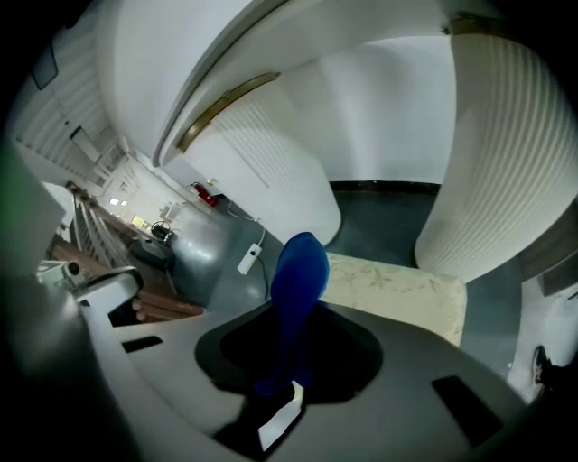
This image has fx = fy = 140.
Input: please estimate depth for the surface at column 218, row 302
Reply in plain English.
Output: The z-distance from the camera to the surface at column 218, row 302 is 3.0 ft.
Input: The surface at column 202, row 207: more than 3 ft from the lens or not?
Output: yes
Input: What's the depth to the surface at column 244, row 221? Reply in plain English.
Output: Measured from the camera, the surface at column 244, row 221 is 4.2 ft away.
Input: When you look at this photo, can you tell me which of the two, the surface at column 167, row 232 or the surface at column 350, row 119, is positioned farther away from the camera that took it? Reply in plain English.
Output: Comparing the surface at column 167, row 232 with the surface at column 350, row 119, the object at greater depth is the surface at column 167, row 232.
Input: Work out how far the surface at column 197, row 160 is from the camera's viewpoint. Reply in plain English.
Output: The surface at column 197, row 160 sits 1.0 ft from the camera.
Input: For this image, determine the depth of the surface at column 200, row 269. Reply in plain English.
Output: The range from the camera to the surface at column 200, row 269 is 4.1 ft.
